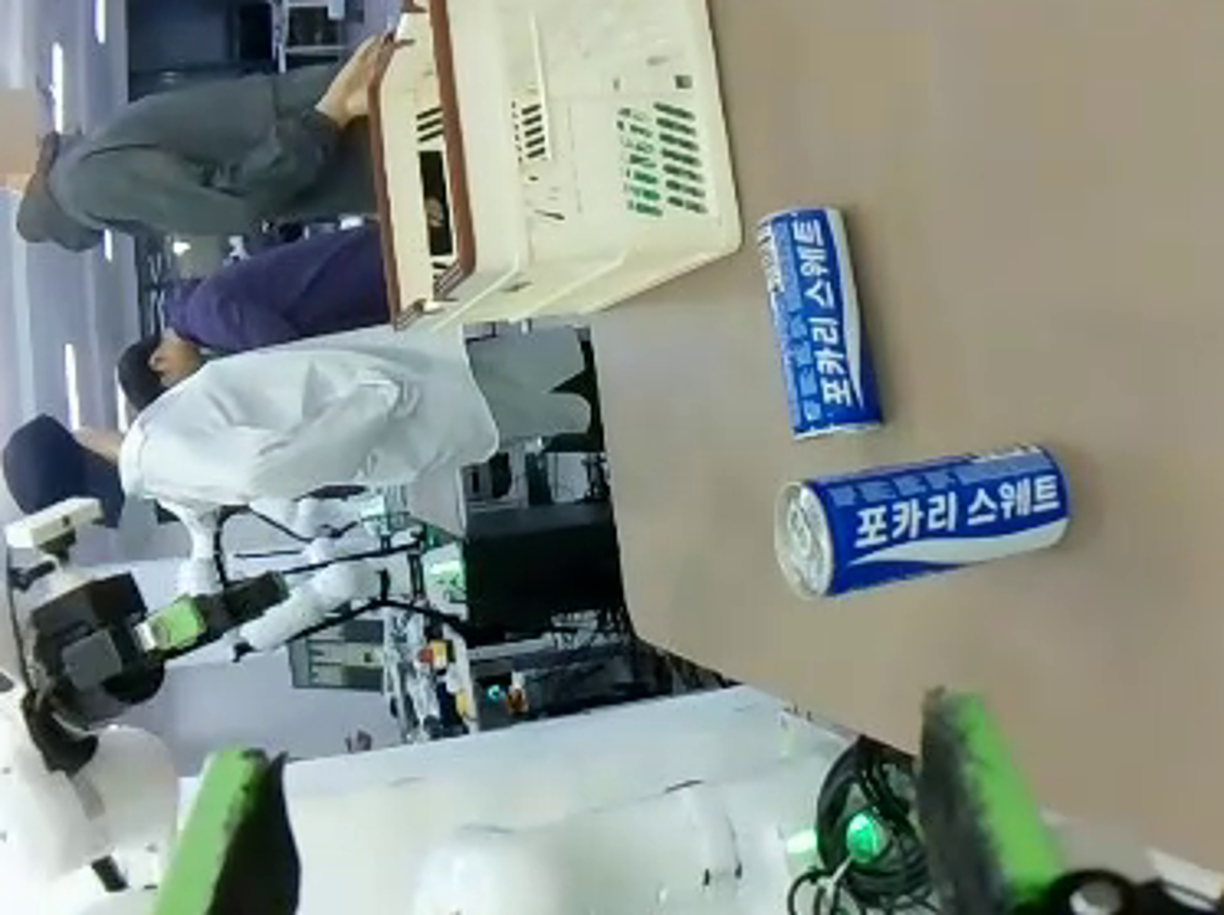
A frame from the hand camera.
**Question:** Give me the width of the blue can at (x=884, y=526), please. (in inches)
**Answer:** 1.9 inches

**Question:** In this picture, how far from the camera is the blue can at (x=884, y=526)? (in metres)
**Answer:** 0.496 metres

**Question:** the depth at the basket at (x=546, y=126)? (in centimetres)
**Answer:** 78.6 centimetres

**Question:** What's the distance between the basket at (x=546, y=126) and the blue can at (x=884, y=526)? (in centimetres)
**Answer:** 41.2 centimetres

